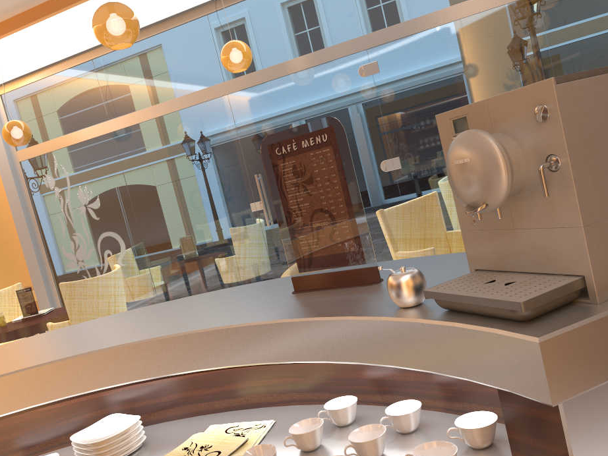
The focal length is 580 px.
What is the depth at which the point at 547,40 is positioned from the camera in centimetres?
545

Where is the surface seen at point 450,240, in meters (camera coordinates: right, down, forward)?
(1.20, 0.10, 4.81)

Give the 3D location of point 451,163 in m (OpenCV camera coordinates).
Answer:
(0.24, -0.11, 0.97)

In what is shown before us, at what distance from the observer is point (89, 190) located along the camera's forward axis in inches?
292

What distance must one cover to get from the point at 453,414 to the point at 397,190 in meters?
4.97

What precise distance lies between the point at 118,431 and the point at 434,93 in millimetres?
5094

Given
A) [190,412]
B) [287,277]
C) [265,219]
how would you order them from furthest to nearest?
[265,219]
[287,277]
[190,412]

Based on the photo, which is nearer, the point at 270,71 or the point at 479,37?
the point at 479,37

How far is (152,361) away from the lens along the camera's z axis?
1.41m

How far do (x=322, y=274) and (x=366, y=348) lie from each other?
1.25 feet

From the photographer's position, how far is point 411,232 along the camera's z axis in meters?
4.83

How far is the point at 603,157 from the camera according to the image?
0.88 meters

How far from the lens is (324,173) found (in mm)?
1431

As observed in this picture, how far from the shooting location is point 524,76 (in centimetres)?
556

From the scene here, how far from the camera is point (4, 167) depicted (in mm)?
7682

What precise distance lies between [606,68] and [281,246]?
5823 millimetres

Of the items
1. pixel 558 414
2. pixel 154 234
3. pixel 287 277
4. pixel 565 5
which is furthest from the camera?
pixel 154 234

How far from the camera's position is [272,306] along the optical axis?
1.43 metres

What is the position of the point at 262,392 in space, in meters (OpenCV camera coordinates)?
(-0.11, 0.44, 1.55)

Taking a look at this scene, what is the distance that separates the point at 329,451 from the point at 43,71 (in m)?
7.38

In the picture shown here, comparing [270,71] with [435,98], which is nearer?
[435,98]

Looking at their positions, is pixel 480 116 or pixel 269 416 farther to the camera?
pixel 269 416

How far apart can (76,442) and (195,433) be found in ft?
0.95
